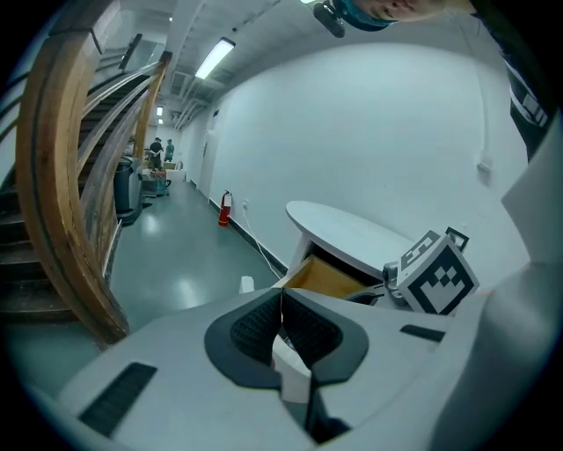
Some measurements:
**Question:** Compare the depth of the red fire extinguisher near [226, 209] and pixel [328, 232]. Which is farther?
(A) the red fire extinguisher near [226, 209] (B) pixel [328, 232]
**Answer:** (A) the red fire extinguisher near [226, 209]

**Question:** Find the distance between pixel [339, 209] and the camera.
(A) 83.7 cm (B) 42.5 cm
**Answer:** (A) 83.7 cm

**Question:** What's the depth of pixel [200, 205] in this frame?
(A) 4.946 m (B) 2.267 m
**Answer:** (B) 2.267 m

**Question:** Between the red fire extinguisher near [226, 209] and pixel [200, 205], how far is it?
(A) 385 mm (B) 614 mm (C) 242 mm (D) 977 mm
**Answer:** (D) 977 mm

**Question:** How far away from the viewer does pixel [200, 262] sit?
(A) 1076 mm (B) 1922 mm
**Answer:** (A) 1076 mm

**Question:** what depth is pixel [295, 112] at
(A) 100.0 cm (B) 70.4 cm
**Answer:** (A) 100.0 cm

